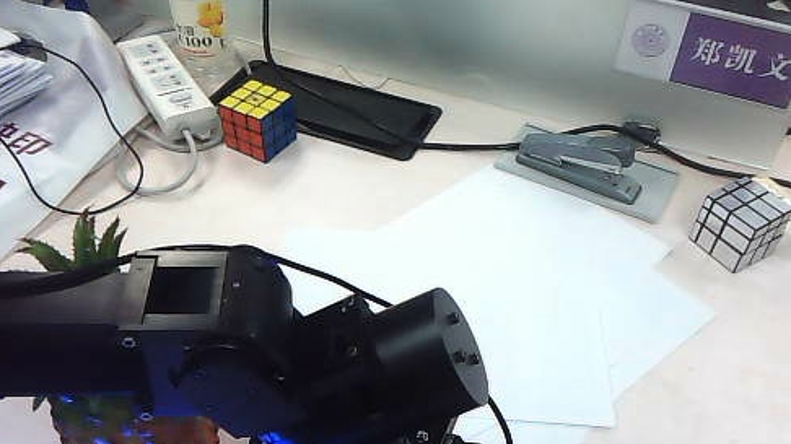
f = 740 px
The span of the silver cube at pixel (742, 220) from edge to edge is 3.2 inches.
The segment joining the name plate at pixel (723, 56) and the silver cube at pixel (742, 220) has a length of 7.2 inches.
